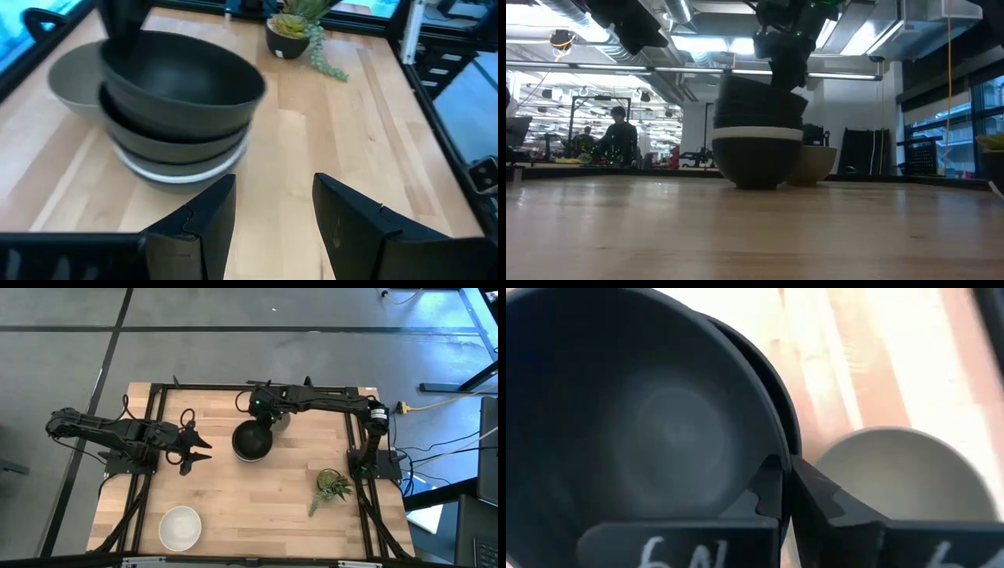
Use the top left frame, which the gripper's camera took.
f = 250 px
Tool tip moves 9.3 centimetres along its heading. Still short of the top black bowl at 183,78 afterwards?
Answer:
yes
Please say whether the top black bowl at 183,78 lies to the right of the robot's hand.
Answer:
no
